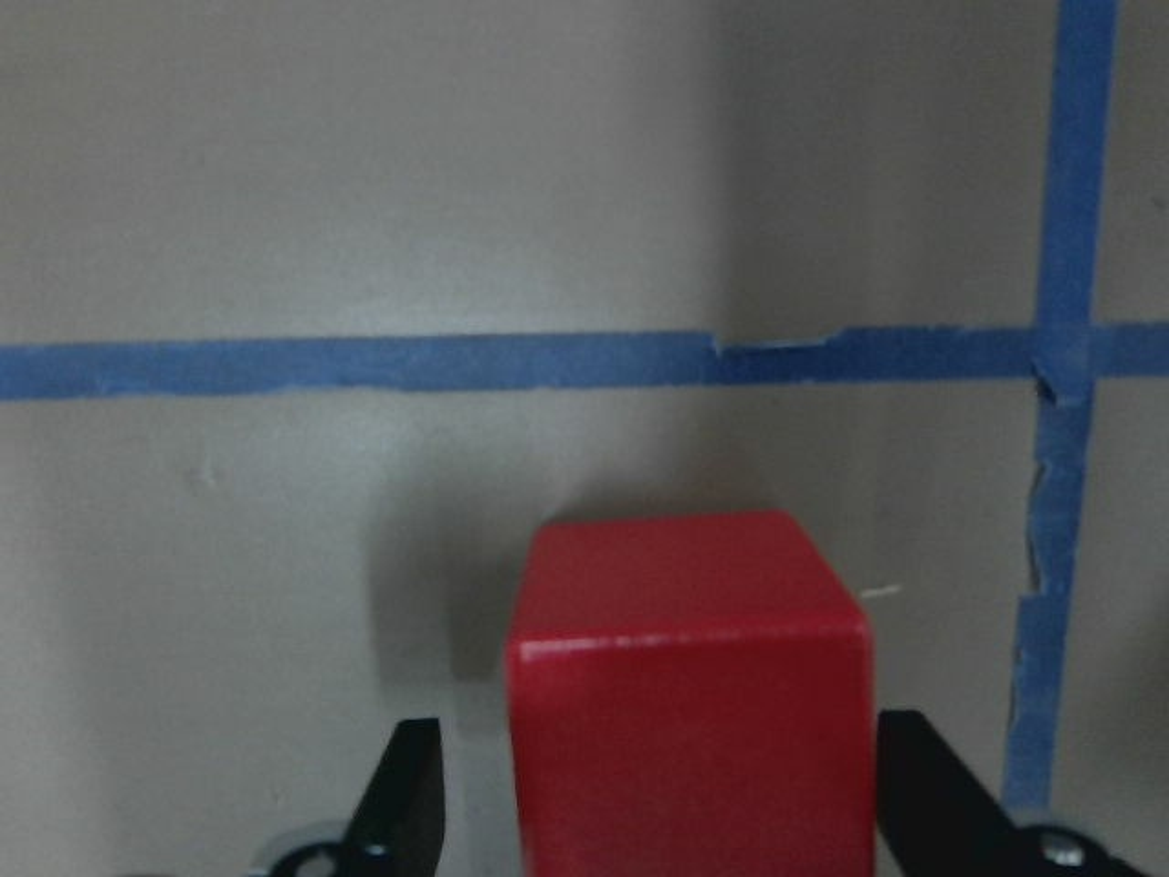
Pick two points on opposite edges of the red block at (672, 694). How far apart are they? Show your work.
Physical span ≈ 4.8 cm
Endpoints: (510, 694), (870, 694)
Span in pixels = 870 - 510 = 360 px
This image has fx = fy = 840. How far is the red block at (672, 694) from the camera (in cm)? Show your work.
Distance = focal length * physical span / span in pixels = 840 * 4.8 / 360 = 11.2 cm
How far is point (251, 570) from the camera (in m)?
0.161
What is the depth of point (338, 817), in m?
0.173
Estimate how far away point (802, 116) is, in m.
0.144
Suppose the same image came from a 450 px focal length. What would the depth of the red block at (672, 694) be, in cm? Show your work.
Distance = focal length * physical span / span in pixels = 450 * 4.8 / 360 = 6.0 cm
